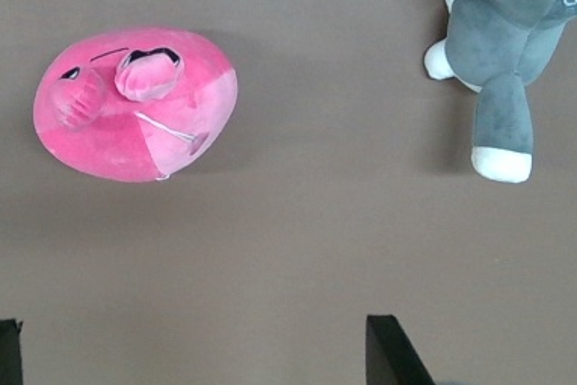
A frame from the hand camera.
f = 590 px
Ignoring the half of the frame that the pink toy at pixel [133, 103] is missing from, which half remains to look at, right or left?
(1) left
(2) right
1
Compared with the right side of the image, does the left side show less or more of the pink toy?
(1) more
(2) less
1
